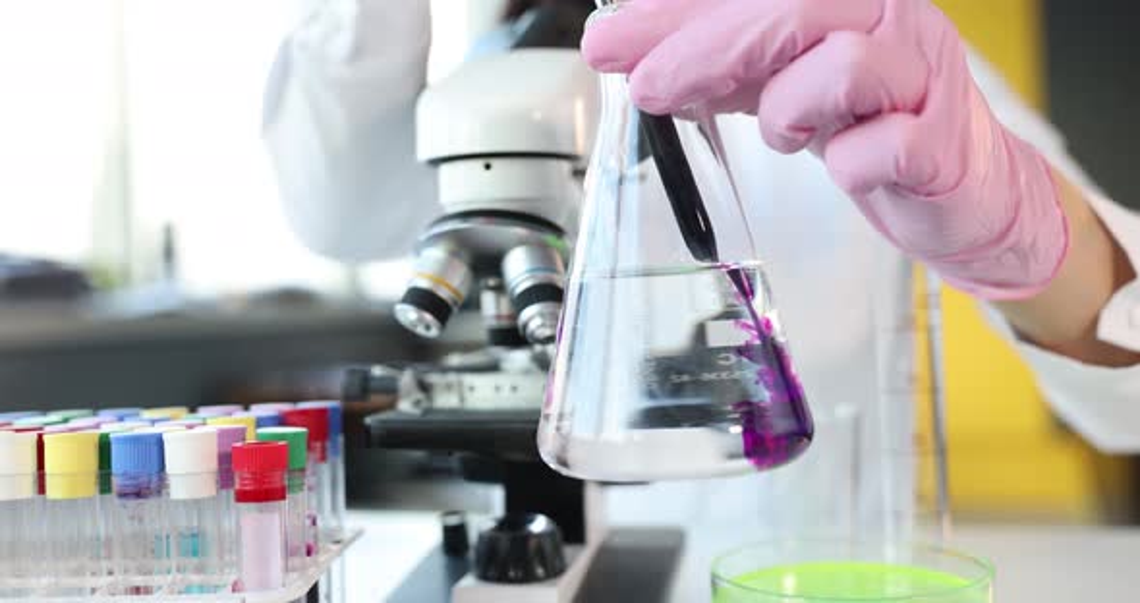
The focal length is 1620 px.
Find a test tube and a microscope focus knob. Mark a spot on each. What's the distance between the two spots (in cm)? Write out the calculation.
Test tube: at (196, 511), depth ≈ 57.6 cm
Microscope focus knob: at (520, 549), depth ≈ 62.7 cm
Difference in the image plane ≈ 11.6 cm
Depth difference = 62.7 - 57.6 = 5.1 cm
Total distance = √(difference in the image plane² + depth difference²) = √(11.6² + 5.1²) = 12.7 cm
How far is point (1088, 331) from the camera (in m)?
0.783
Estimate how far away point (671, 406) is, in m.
0.509
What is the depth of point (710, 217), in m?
0.546
